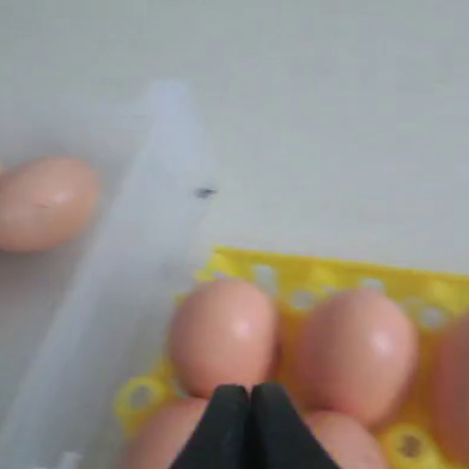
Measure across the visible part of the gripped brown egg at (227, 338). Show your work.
Actual size ≈ 3.9 cm
Endpoints: (168, 338), (276, 338)
Apparent size = 276 − 168 = 108 px
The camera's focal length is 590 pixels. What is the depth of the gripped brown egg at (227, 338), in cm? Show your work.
Distance = focal length × actual size ÷ apparent size = 590 × 3.9 ÷ 108 = 21.3 cm
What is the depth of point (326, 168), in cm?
31.8
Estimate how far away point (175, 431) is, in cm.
17.8
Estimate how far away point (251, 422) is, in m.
0.101
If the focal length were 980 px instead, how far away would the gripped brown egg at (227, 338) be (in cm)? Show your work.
Distance = focal length × actual size ÷ apparent size = 980 × 3.9 ÷ 108 = 35.4 cm
